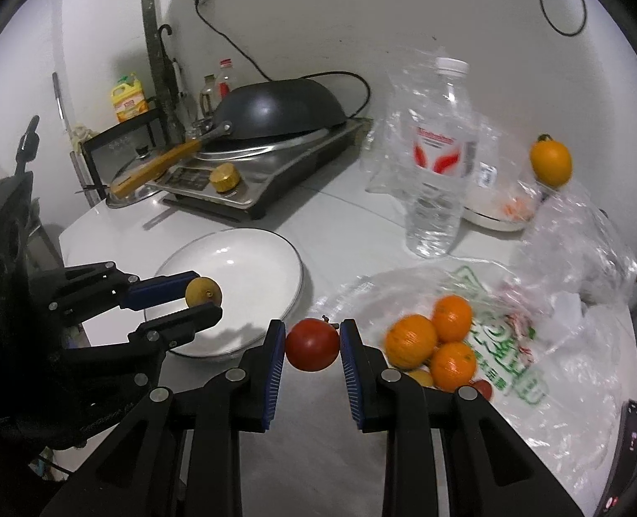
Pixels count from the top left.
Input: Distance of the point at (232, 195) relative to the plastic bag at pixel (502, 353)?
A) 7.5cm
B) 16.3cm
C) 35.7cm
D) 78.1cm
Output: C) 35.7cm
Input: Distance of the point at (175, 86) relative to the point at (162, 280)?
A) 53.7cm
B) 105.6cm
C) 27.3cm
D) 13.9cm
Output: B) 105.6cm
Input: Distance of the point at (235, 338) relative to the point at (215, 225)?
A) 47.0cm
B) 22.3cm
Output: B) 22.3cm
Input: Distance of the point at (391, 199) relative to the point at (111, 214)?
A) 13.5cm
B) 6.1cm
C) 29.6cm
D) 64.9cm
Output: D) 64.9cm
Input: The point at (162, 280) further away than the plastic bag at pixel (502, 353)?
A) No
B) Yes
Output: A) No
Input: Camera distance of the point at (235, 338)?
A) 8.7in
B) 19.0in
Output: A) 8.7in
